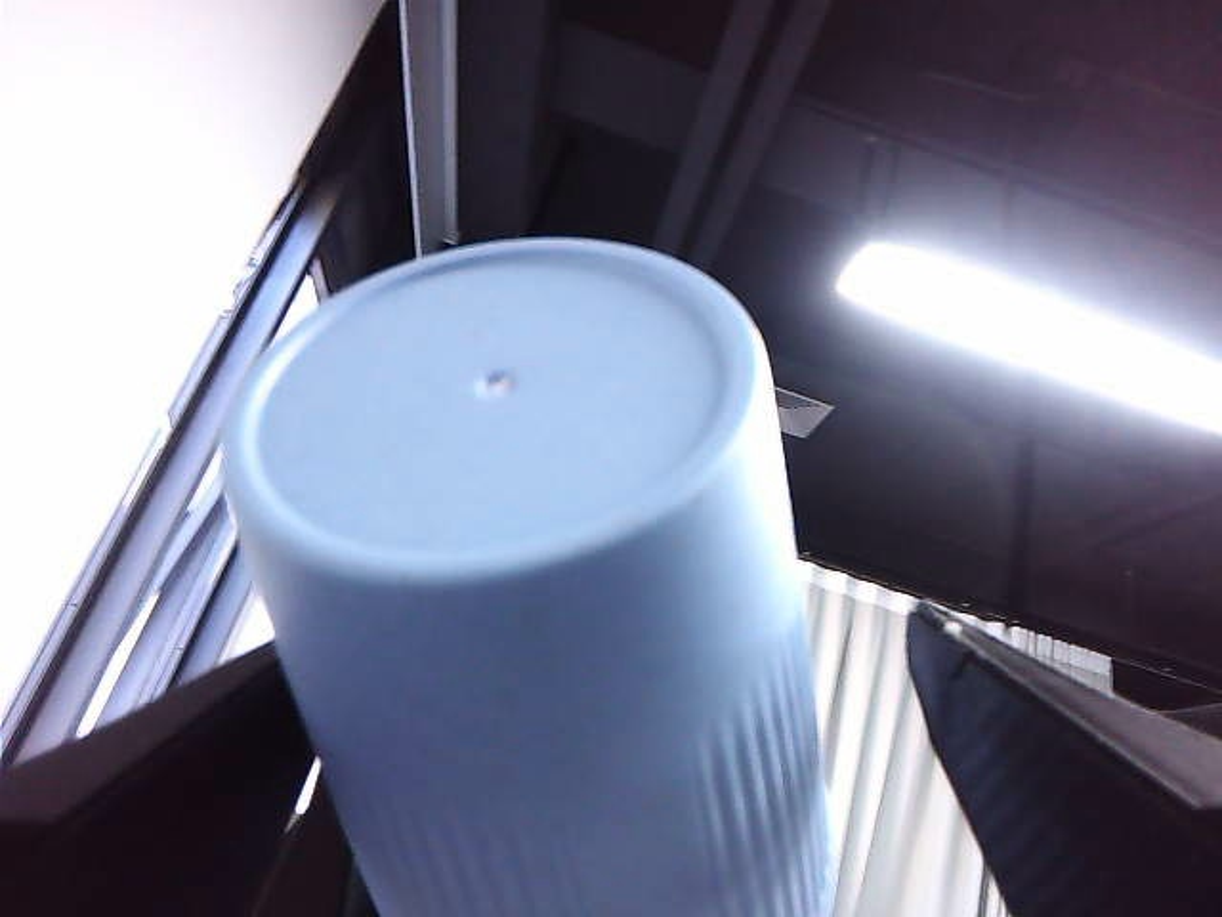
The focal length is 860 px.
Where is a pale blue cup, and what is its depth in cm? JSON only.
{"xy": [506, 409], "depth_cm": 8.6}
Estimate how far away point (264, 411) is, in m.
0.088
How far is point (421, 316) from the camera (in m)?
0.097
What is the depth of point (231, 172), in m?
1.597
